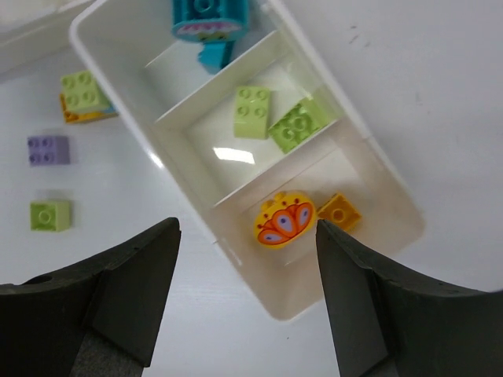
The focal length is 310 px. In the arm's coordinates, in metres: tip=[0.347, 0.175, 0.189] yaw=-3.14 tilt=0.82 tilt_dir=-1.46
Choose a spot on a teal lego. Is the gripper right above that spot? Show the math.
Teal lego: pixel (211, 16)
Where the gripper would land: (272, 197)
Offset right in the image ≈ -0.045 m
Offset up in the image ≈ 0.149 m
Image right, in the arm's axes = (cos(yaw), sin(yaw)) = (cos(-3.14), sin(-3.14)) = (-1.000, -0.002)
Image up, in the arm's axes = (-sin(yaw), cos(yaw)) = (0.002, -1.000)
Move = offset right × image right + offset up × image up = -0.045 × (-1.000, -0.002) + 0.149 × (0.002, -1.000) = (0.045, -0.149) m
Target = tip + move = (0.347, 0.175) + (0.045, -0.149) = (0.392, 0.026) m
Distance to move = √(0.045² + (-0.149)²) = 0.156 m
Lined up (within 0.02 m)? 0.156 ≥ 0.02, so no
